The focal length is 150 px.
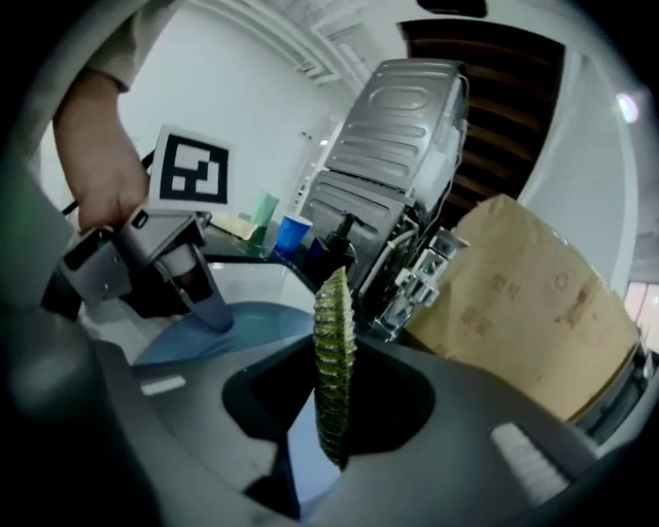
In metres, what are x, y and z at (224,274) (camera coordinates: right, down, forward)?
(-0.170, 0.023, 0.217)

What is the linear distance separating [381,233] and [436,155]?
0.387 meters

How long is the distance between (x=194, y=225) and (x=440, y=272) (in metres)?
0.277

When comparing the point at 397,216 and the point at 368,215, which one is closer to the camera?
the point at 397,216

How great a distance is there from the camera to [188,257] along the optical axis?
95mm

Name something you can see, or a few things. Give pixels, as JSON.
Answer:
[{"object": "green scrubber", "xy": [335, 340]}]

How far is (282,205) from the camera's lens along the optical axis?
2.228 metres

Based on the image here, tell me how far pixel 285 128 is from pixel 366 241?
82.46 inches

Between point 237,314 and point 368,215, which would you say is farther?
point 368,215

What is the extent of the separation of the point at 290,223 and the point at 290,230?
0.044 feet

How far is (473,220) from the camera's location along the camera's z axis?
273mm

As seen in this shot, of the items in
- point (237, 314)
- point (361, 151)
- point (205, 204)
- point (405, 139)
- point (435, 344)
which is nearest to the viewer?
point (205, 204)

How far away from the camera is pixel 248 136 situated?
1.423 meters

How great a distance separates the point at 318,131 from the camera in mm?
1936

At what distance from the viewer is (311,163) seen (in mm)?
2145

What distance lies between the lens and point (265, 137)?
61.10 inches

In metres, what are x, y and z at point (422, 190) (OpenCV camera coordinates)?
(0.344, -0.264, 0.519)

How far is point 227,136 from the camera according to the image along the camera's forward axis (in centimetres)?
126.8
